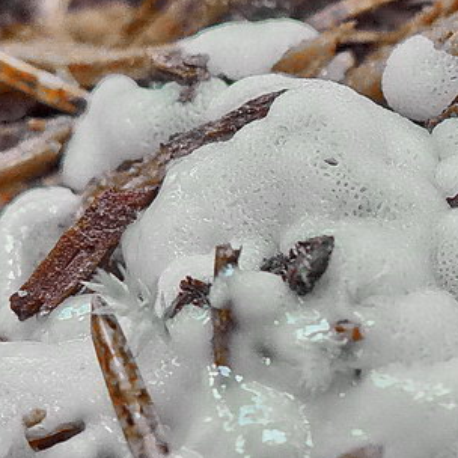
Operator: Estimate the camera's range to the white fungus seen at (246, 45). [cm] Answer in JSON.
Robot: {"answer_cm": 10.5}
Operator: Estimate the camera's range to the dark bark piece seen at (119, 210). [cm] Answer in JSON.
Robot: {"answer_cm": 9.4}
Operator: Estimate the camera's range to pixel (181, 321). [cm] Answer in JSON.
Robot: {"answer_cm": 8.5}
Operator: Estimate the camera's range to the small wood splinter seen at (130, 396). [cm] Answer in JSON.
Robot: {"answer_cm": 8.3}
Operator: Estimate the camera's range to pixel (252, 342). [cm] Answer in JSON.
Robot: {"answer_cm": 8.4}
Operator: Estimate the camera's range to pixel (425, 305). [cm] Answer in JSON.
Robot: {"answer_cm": 8.5}
